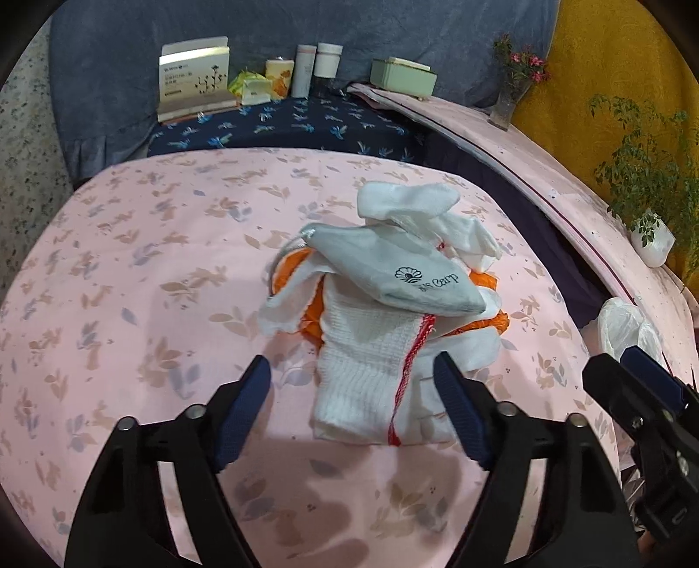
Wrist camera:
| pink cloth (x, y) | (131, 306) |
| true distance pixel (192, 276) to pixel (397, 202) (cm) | 15.3 |
